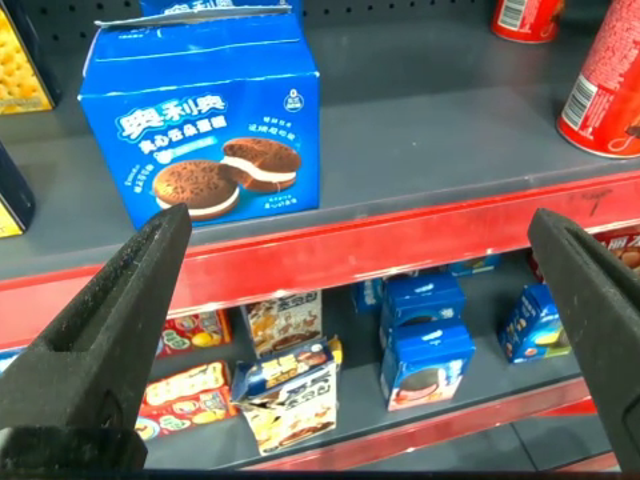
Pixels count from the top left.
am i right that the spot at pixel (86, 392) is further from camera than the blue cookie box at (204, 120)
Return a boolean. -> false
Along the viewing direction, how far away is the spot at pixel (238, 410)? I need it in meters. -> The spot at pixel (238, 410) sits about 0.579 m away.
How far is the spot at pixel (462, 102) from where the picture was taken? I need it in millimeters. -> About 365 mm.
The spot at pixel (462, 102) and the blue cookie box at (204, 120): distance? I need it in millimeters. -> It comes to 238 mm.
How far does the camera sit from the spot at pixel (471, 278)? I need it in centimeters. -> About 73.8 cm.
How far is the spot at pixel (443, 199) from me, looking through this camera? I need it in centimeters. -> It's roughly 28.7 cm from the lens.
